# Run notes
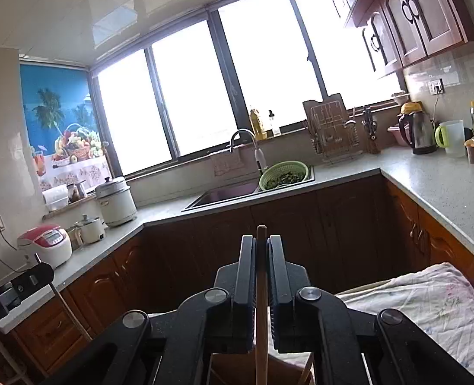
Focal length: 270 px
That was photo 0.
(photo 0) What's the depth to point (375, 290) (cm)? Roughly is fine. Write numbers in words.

forty-nine centimetres

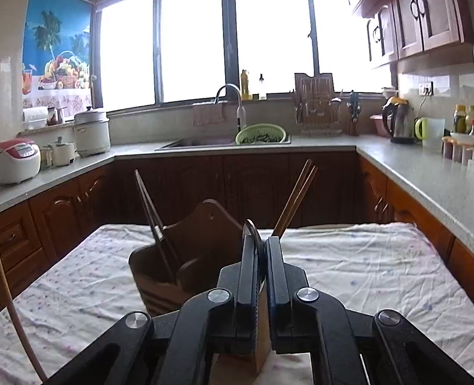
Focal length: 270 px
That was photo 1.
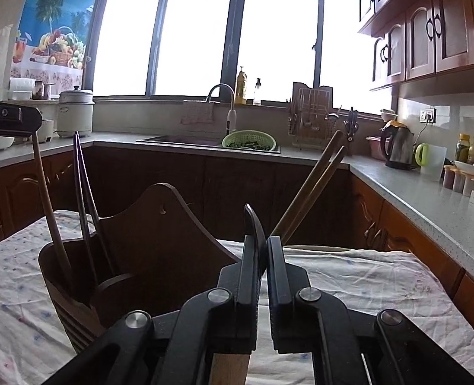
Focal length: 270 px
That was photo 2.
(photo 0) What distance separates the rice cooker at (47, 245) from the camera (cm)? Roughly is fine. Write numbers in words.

one hundred seven centimetres

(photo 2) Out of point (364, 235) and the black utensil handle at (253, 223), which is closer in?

the black utensil handle at (253, 223)

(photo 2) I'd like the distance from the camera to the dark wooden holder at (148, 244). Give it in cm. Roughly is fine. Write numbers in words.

eighteen centimetres

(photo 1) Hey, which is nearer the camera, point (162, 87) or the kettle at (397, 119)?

the kettle at (397, 119)

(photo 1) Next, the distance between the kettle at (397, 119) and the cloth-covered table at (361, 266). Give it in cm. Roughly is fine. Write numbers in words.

one hundred sixteen centimetres

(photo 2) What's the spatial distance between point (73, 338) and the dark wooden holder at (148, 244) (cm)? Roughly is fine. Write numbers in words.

twelve centimetres

